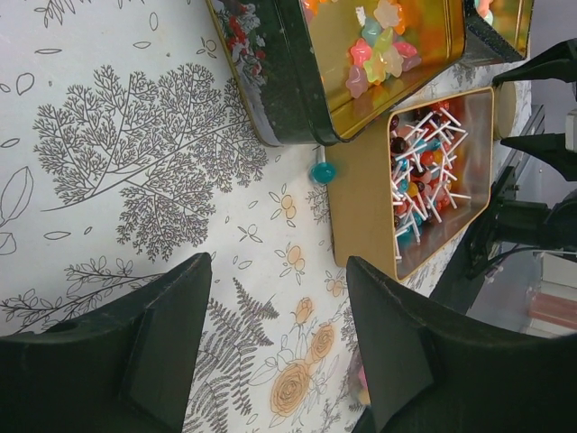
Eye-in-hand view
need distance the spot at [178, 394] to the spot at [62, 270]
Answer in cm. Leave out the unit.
7.6

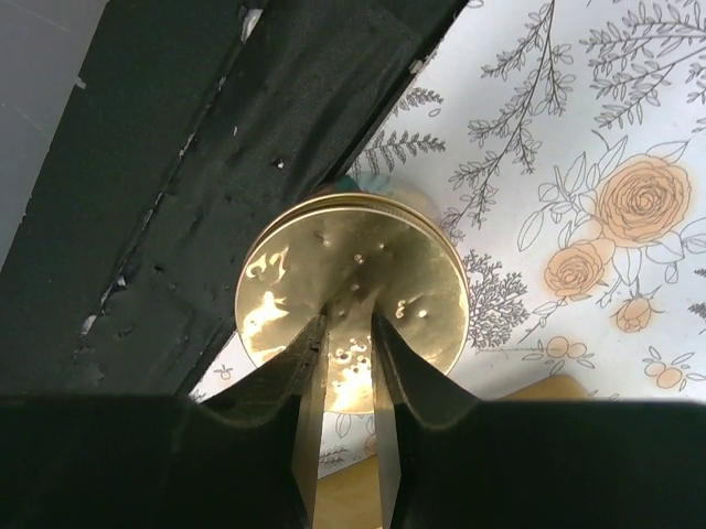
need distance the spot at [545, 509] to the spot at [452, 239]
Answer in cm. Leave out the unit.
18.2

